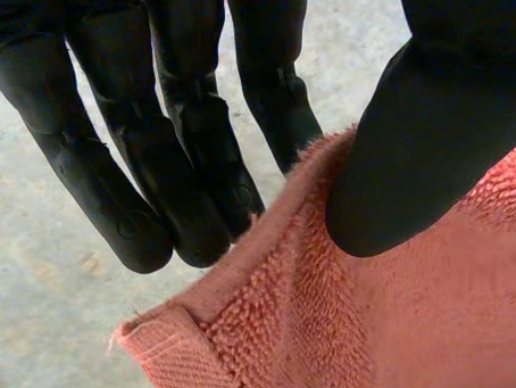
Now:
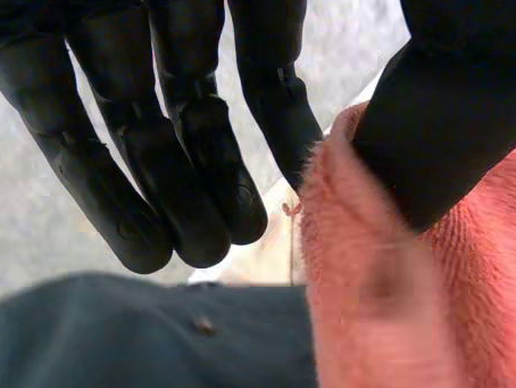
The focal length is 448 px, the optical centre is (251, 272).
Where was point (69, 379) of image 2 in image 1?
out of view
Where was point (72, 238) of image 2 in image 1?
out of view
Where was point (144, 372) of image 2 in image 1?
out of view
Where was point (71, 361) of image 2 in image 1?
out of view
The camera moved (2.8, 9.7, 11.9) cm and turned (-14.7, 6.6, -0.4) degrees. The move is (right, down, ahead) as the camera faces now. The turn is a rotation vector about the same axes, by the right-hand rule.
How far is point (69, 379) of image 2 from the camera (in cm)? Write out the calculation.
In image 1: out of view, so can't triangulate
Depth by eye ≈ 17.9 cm
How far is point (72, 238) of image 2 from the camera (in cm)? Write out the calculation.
In image 1: out of view, so can't triangulate
Depth by eye ≈ 57.4 cm
